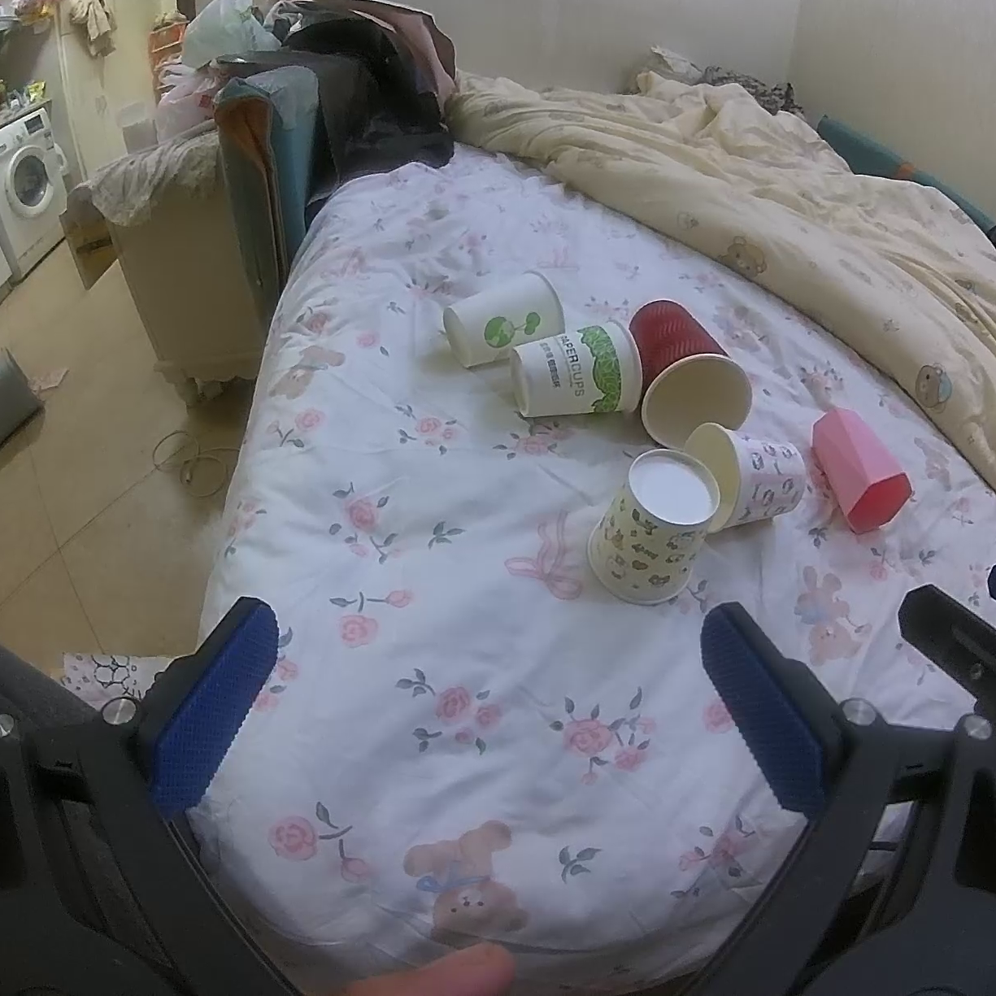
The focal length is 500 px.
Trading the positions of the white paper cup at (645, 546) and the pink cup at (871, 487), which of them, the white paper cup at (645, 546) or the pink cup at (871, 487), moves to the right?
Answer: the white paper cup
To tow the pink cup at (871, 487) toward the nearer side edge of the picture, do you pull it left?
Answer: no
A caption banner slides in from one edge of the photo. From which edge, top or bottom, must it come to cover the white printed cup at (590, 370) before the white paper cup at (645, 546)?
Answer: top
